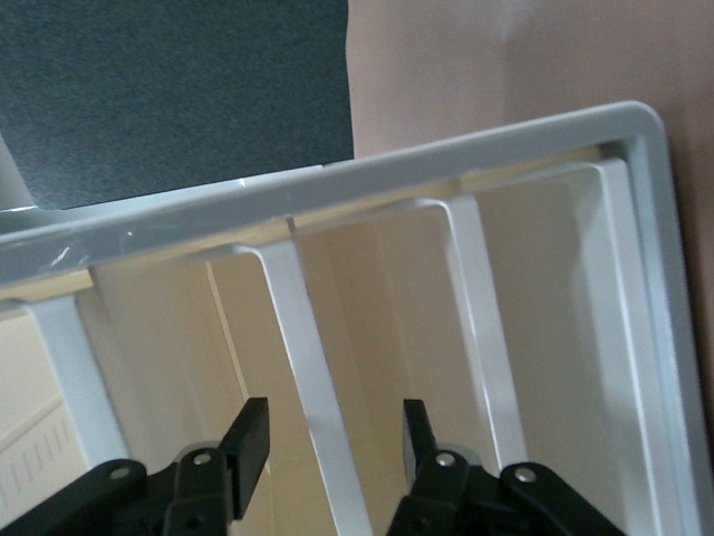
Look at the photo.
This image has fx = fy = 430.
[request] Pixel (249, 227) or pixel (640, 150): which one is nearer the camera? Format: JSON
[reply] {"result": "pixel (249, 227)"}
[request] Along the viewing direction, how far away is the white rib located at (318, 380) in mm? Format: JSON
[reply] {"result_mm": 148}
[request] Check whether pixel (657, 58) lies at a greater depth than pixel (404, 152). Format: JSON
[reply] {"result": true}
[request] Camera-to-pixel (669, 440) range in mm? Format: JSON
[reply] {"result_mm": 182}
